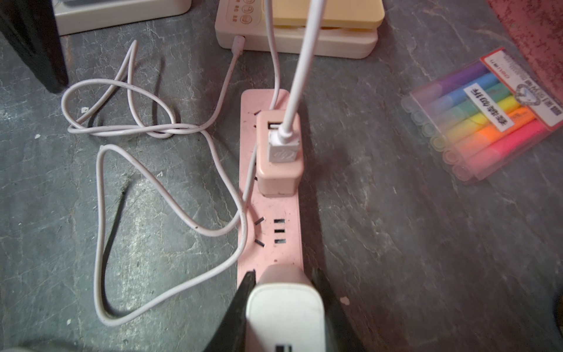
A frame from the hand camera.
The camera is separated from the point at (431, 256) by 16cm.
The distance from the point at (472, 142) to the point at (265, 164) is 20cm.
The point at (265, 164) sits 11cm from the camera.
In the comparison between the point at (473, 226) and the point at (125, 79), the closer to the camera is the point at (473, 226).
From where the picture was taken, the point at (472, 142) is about 18cm away.
